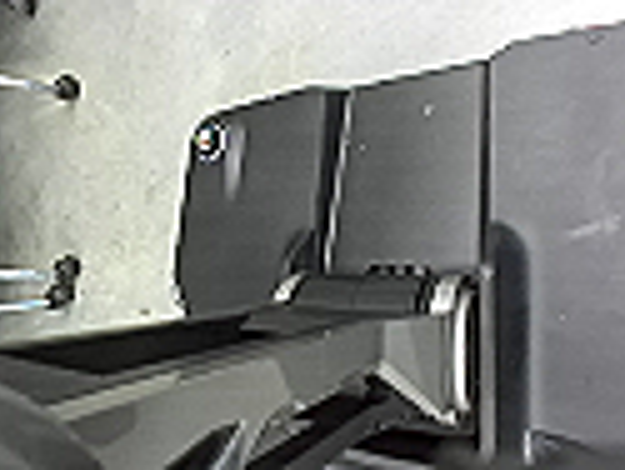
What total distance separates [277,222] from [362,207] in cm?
10.6

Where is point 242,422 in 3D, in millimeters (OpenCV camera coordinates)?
(-26, 71, 170)

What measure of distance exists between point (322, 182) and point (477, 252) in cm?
19.8

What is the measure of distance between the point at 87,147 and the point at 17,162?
1.235ft

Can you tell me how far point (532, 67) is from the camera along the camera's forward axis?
425 millimetres

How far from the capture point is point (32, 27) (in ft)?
4.839

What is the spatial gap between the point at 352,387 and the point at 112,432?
0.648 feet

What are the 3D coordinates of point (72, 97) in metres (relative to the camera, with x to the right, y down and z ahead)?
(-0.689, -0.397, 1.325)

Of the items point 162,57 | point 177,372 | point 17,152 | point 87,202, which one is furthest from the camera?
point 17,152

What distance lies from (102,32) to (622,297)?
4.520 ft

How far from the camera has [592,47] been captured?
0.399 metres

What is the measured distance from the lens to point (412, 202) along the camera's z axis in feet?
1.645

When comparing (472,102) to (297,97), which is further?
(297,97)

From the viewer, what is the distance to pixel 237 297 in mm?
568

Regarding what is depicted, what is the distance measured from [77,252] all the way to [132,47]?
0.574 m

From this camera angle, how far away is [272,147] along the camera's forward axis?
58.5 centimetres

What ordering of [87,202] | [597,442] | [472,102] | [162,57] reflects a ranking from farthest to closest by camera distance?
1. [87,202]
2. [162,57]
3. [472,102]
4. [597,442]

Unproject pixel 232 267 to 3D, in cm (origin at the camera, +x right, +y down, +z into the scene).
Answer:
(-10.1, 4.2, 58.1)

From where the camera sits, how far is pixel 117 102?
3.986ft

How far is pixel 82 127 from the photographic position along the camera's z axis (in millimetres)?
1293

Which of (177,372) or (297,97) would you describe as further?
(297,97)

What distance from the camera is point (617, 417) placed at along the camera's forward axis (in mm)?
344

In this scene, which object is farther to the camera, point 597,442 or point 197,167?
point 197,167
